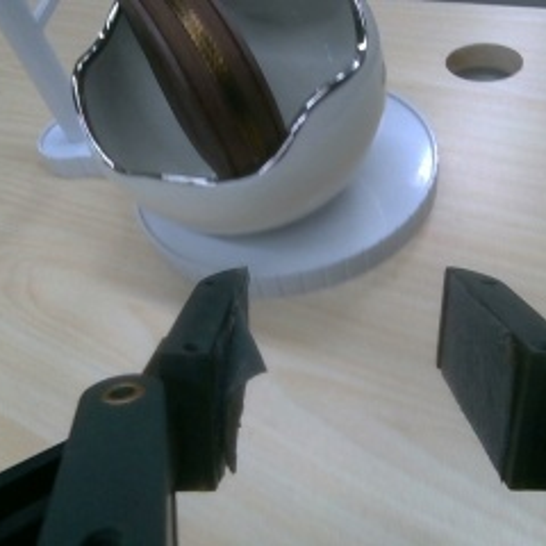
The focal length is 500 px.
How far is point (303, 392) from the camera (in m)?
0.20
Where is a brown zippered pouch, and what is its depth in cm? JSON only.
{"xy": [205, 64], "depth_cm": 16.4}
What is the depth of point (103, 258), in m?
0.26
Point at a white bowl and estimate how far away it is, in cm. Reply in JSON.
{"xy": [312, 37], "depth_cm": 21.8}
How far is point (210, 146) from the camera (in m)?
0.18
